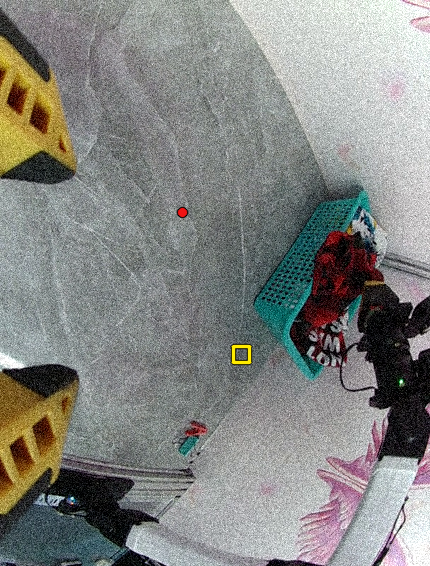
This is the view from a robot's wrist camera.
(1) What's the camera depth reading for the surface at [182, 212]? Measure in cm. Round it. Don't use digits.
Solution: Thirty-eight centimetres.
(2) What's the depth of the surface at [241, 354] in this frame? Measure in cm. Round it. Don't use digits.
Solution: Fifty-six centimetres.
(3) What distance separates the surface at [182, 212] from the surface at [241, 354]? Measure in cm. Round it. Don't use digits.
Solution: Thirty-one centimetres.
